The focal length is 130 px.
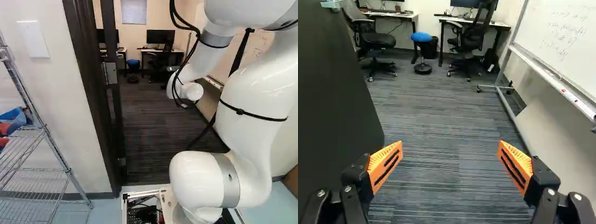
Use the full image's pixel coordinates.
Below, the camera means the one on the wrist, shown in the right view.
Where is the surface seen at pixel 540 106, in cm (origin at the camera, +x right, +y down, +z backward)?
(88.8, -5.0, -121.7)

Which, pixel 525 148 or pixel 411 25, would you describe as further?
pixel 411 25

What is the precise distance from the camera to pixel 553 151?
3.251ft

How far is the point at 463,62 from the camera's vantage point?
2.635 metres

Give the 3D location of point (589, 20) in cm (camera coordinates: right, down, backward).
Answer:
(79.8, -51.7, -70.0)

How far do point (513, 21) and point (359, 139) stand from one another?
271.5cm

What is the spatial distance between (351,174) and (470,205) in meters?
0.982

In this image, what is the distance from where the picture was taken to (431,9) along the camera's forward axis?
2.501 m

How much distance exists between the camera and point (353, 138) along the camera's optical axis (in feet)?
2.120

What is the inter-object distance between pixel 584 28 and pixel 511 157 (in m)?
1.069

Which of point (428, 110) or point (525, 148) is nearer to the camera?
point (525, 148)

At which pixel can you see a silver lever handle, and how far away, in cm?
(333, 2), 46.7 cm

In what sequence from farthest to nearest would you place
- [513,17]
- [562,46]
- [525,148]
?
1. [513,17]
2. [525,148]
3. [562,46]

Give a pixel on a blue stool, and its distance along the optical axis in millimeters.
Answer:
[421, 37], 1907 millimeters

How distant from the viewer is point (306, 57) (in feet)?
1.241

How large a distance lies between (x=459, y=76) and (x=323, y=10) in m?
2.047

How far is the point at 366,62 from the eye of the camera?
2.438 m

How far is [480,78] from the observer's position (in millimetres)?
2373

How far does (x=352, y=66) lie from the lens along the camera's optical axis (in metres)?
0.661
